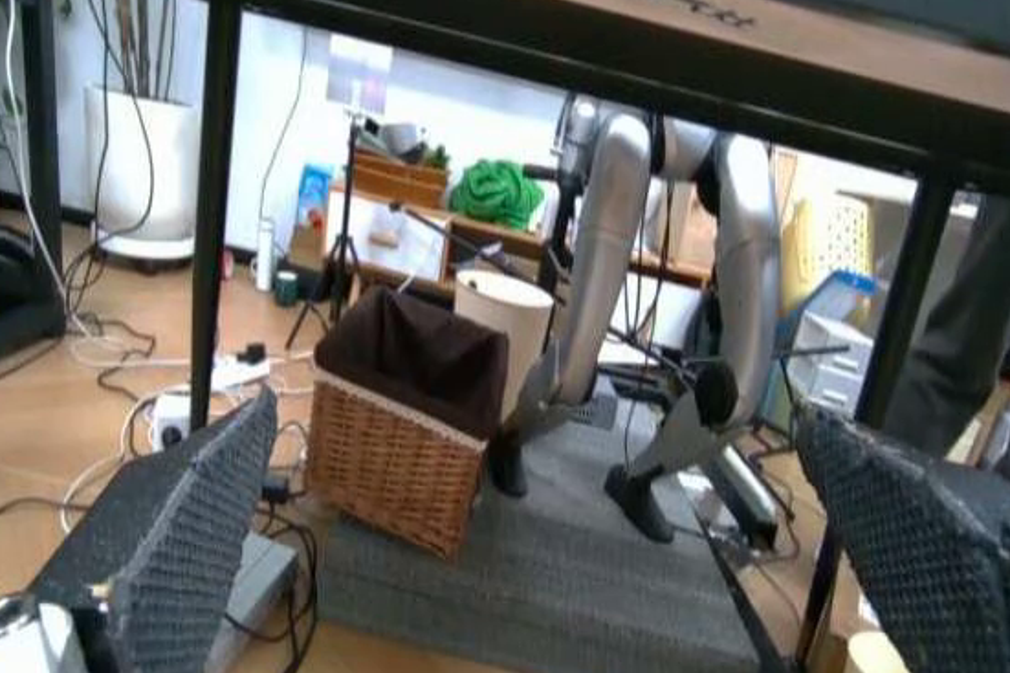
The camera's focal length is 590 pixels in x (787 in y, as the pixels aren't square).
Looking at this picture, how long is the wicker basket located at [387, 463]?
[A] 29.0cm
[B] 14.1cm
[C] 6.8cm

[A]

